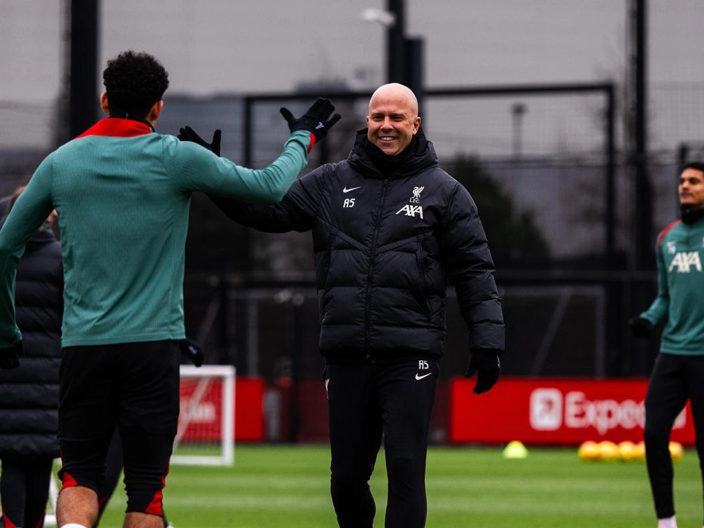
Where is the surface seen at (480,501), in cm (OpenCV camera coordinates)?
(103, 190, 2513)

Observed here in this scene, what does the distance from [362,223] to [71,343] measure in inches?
89.9

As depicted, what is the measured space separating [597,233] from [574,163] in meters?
1.10

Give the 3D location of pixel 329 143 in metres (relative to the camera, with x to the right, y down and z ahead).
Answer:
(-0.36, -1.94, 50.62)

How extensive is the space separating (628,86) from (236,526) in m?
28.1

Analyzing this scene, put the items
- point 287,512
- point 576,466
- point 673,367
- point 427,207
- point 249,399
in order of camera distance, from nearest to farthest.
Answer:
1. point 427,207
2. point 673,367
3. point 287,512
4. point 576,466
5. point 249,399

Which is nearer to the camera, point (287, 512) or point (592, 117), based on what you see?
point (287, 512)

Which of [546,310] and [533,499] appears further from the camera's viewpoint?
[546,310]

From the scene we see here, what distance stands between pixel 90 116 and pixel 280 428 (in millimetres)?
5361

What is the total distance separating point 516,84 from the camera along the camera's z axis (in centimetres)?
5382

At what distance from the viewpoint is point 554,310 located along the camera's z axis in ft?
151

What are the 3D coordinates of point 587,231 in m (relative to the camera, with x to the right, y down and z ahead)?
(3.50, -0.48, 46.71)

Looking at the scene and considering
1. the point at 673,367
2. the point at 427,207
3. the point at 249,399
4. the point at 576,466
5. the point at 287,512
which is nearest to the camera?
the point at 427,207

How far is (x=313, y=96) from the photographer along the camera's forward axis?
48.1 meters

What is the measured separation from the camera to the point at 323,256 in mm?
14000

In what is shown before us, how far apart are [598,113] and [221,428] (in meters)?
10.3

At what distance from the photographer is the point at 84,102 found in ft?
137

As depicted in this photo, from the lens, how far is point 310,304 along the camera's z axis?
152 feet

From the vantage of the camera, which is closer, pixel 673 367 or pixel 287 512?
pixel 673 367

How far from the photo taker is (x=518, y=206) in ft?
154

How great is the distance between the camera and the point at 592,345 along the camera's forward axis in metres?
46.1

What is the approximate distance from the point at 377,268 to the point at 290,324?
33150 millimetres

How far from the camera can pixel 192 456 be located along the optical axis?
3670cm
